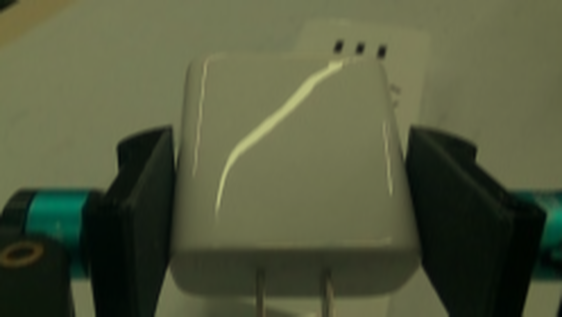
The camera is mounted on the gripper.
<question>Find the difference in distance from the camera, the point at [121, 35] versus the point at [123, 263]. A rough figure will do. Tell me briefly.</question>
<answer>My estimate is 34 cm.</answer>
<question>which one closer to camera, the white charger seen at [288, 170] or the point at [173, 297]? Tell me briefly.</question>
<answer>The white charger seen at [288, 170] is closer to the camera.</answer>
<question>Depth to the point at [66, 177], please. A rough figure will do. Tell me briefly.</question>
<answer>It's roughly 31 cm from the lens.</answer>
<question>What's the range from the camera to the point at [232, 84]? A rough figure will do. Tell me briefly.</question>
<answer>Estimated at 10 cm.</answer>
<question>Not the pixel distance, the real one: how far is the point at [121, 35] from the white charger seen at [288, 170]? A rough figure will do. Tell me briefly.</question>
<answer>Just about 36 cm.</answer>
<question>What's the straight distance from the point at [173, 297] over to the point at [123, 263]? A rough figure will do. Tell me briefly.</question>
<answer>About 19 cm.</answer>
